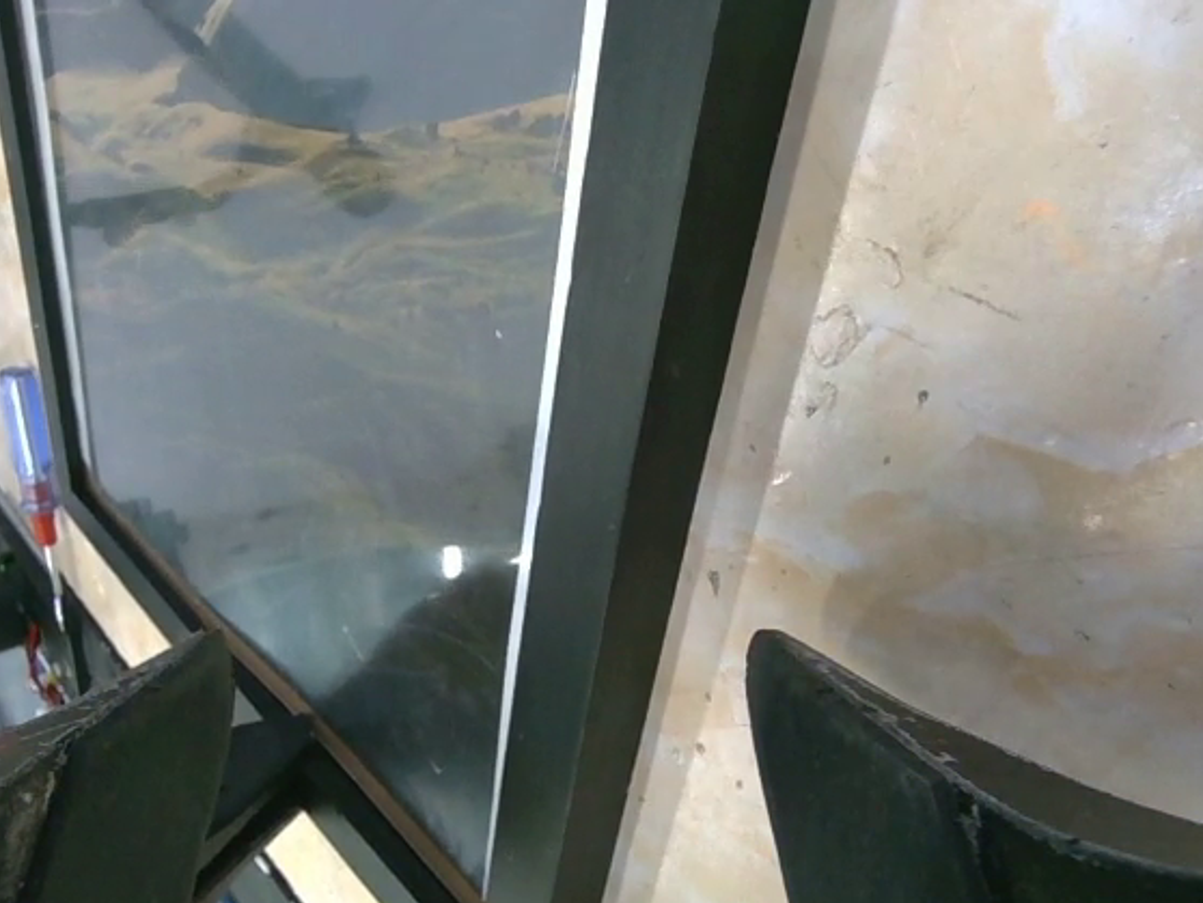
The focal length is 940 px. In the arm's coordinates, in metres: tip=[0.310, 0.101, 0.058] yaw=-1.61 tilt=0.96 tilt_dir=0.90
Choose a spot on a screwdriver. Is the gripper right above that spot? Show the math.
Screwdriver: pixel (20, 397)
Going straight down, the gripper lands at: (628, 595)
Offset right in the picture: about -0.438 m
Offset up in the picture: about -0.043 m (measured parallel to the ground, though from here the point appears above the landing spot)
Picture right, in the arm's axes = (cos(yaw), sin(yaw)) = (cos(-1.61), sin(-1.61)) = (-0.039, -0.999)
Picture up, in the arm's axes = (-sin(yaw), cos(yaw)) = (0.999, -0.039)
Move = offset right * picture right + offset up * picture up = -0.438 * (-0.039, -0.999) + (-0.043) * (0.999, -0.039) = (-0.026, 0.439) m
Target = tip + move = (0.310, 0.101) + (-0.026, 0.439) = (0.284, 0.540) m
Distance to move = sqrt((-0.026)^2 + 0.439^2) = 0.440 m
Lined up (within 0.02 m)? 0.440 >= 0.02, so no
